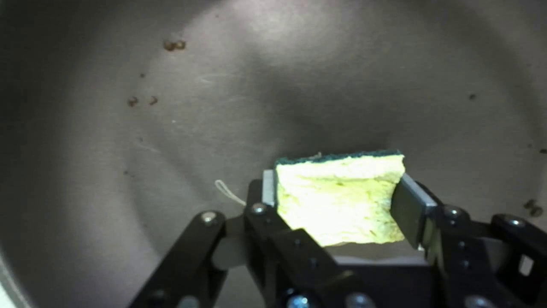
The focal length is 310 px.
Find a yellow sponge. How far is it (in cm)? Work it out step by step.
Pixel: (342, 197)
Endpoints: (339, 154), (342, 244)
Apparent size = sqrt((342 - 339)**2 + (244 - 154)**2) = 90 px
Actual size ~ 4.6 cm
Distance from the camera = focal length * actual size / apparent size = 310 * 4.6 / 90 = 15.8 cm
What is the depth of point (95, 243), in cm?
18.8
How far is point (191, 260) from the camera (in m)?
0.095
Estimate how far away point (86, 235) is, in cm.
18.5
